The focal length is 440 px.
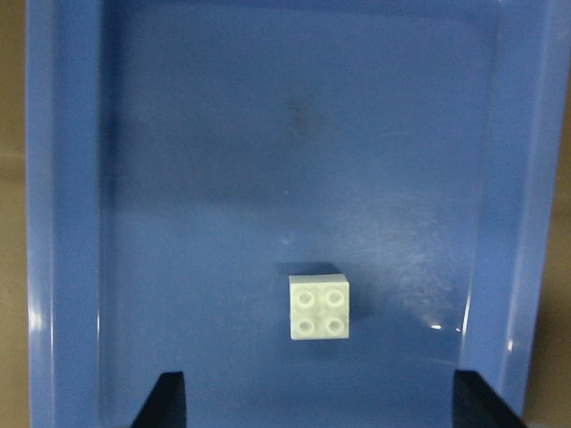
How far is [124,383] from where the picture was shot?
0.986 feet

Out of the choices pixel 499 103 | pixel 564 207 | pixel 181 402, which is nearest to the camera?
pixel 181 402

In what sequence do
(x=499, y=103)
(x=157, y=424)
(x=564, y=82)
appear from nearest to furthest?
(x=157, y=424)
(x=564, y=82)
(x=499, y=103)

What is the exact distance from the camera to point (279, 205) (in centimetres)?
28.9

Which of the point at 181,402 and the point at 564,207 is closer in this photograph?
the point at 181,402

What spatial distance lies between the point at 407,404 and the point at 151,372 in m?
0.179

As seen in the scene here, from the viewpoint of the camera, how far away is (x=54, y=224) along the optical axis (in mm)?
249

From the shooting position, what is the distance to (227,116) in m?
0.281

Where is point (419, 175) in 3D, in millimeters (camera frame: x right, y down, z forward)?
(87, -25, 286)

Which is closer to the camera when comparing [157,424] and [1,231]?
[157,424]

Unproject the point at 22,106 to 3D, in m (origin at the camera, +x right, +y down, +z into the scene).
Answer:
(-0.167, -0.068, 0.279)

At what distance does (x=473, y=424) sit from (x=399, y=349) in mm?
177

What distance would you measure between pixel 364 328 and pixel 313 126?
0.460 feet

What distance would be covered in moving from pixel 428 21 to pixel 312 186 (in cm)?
12.5

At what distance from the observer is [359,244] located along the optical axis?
292 mm

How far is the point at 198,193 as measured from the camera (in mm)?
286

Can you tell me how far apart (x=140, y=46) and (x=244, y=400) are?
0.243 m

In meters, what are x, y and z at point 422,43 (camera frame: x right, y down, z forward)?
(0.086, -0.107, 0.277)

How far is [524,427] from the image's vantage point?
0.111 meters

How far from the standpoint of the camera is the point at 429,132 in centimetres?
28.2

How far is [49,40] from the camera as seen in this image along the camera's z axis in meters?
0.238

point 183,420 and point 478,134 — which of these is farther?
point 478,134

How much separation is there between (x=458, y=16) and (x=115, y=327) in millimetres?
299
